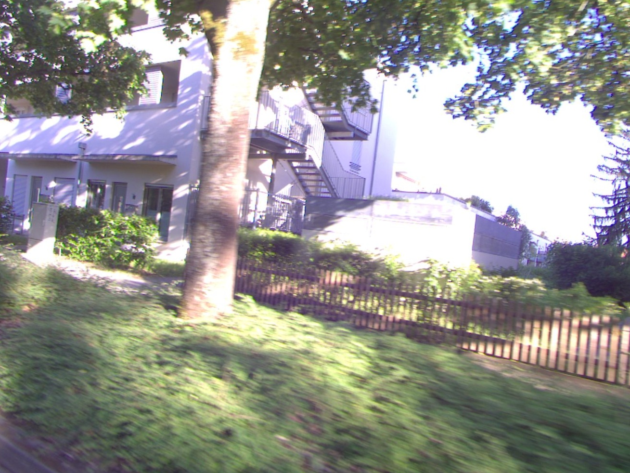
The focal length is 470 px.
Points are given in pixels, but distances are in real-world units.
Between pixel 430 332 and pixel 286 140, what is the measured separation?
10.2 m

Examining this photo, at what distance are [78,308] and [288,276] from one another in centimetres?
412

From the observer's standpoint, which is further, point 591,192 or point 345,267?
point 591,192

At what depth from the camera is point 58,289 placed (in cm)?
671

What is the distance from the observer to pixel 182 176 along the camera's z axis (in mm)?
16868

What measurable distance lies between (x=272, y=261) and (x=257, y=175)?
399 inches

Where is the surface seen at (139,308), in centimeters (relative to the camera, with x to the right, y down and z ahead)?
(-172, 68, 488)

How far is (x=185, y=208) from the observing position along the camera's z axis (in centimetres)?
1670

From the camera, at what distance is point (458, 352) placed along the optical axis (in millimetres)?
6680

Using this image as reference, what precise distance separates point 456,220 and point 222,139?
305 inches

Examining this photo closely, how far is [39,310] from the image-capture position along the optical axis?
20.8ft

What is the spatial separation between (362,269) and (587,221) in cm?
4689

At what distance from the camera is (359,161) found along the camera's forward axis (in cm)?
2489

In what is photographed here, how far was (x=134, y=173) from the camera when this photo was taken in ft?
61.0

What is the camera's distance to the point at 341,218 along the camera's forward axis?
12.8 m

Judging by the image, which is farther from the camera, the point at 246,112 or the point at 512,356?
the point at 512,356

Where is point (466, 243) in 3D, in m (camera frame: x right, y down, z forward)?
(3.83, 0.18, 11.71)

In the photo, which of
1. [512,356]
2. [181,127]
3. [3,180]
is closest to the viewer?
[512,356]

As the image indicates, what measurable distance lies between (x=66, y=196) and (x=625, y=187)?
47194mm

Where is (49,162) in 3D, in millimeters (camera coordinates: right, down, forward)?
(-11658, -3095, 22495)

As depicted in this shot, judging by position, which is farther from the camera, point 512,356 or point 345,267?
point 345,267

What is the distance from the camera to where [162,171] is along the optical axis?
1756 centimetres

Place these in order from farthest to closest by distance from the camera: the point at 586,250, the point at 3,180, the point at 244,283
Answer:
the point at 3,180 → the point at 586,250 → the point at 244,283
